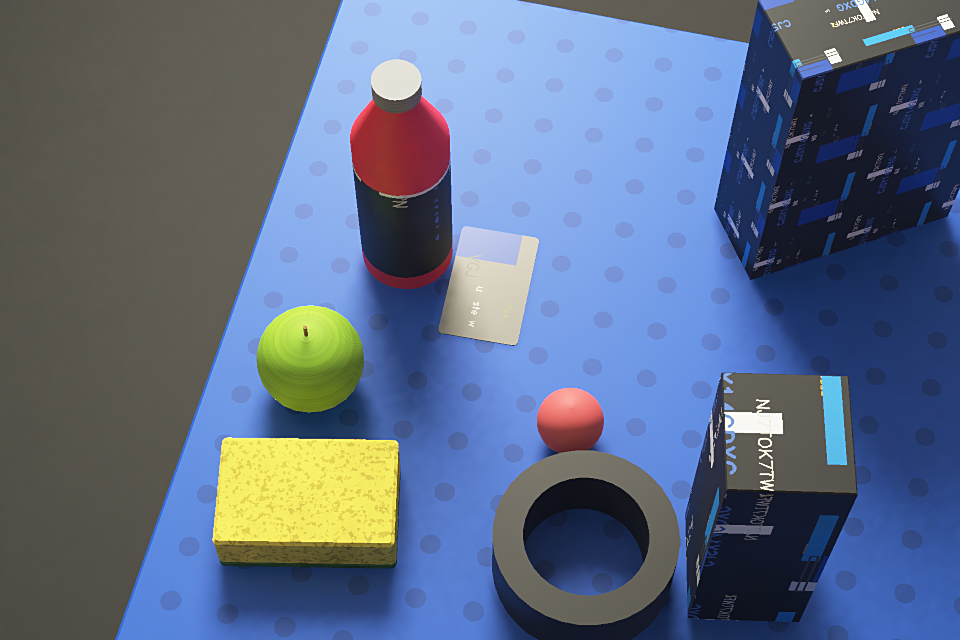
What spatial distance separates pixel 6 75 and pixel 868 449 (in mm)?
1269

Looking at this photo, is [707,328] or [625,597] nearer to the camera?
[625,597]

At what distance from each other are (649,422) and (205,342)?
2.743ft

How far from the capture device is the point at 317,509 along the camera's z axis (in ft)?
3.547

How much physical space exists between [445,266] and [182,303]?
76.4 cm

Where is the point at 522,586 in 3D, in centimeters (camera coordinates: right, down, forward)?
(2.5, 15.7, 104.6)

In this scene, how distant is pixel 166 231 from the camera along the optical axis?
6.405ft

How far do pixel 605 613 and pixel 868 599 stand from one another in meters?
0.175

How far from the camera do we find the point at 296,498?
1.085m

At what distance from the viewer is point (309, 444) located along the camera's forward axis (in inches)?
43.41

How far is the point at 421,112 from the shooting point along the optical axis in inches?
42.05

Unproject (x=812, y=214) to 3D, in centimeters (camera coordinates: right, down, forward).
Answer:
(21.7, -6.9, 115.4)

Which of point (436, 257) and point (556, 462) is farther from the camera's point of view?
point (436, 257)

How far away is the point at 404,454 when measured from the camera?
3.744ft

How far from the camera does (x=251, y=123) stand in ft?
6.638

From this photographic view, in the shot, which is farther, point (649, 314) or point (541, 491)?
point (649, 314)

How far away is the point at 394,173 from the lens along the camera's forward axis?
1.083 m

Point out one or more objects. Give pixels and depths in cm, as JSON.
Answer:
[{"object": "ball", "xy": [570, 420], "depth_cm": 110.8}]
